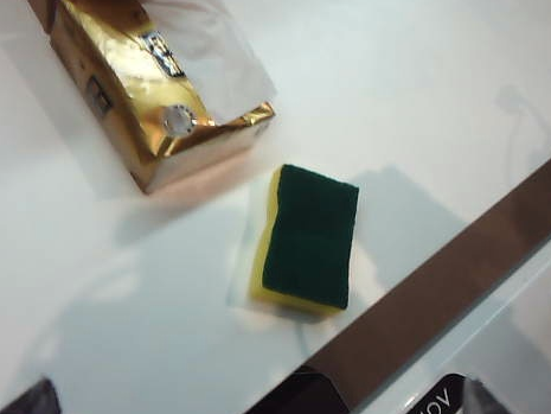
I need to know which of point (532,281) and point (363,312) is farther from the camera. Point (532,281).
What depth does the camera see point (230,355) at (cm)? Approx. 38.3 cm.
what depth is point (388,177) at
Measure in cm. Approx. 48.9 cm.
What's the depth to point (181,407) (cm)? Approx. 36.1 cm.
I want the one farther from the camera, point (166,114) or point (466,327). Point (466,327).
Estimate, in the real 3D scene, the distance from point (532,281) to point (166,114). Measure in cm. Approx. 38.6 cm.
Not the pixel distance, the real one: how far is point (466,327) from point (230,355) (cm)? Approx. 22.1 cm.
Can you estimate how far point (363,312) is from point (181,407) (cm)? Approx. 15.6 cm.
